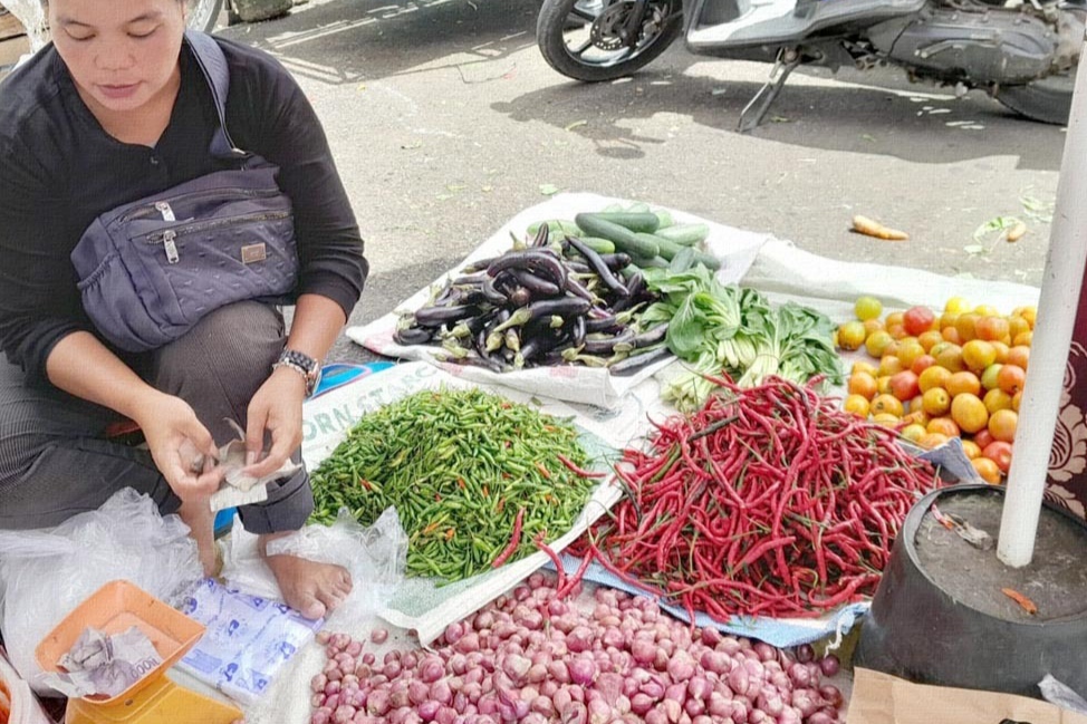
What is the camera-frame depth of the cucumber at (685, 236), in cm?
380.1
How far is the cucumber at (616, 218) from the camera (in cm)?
378.7
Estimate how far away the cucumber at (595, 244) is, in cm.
362.3
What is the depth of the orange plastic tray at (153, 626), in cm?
192.2
